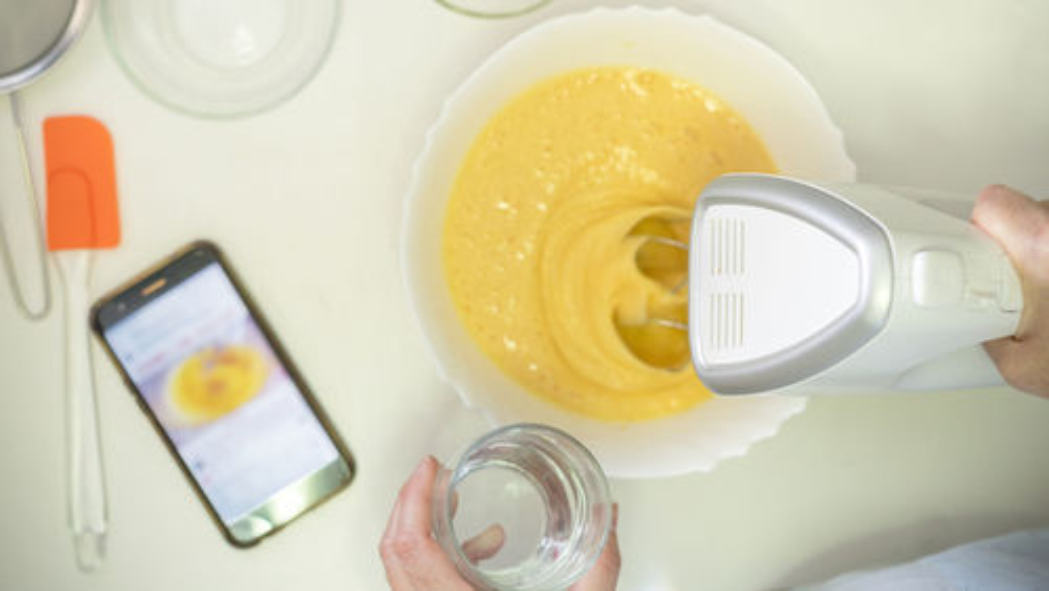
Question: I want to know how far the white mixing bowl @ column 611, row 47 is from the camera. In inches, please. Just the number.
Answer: 26.3

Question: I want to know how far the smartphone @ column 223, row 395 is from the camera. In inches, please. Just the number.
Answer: 27.1

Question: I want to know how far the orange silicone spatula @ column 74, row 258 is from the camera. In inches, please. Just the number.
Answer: 26.8

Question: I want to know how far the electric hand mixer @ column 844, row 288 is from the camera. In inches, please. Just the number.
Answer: 20.9

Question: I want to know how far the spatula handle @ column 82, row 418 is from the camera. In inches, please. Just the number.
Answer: 27.0

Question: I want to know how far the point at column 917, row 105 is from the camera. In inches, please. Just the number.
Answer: 27.7

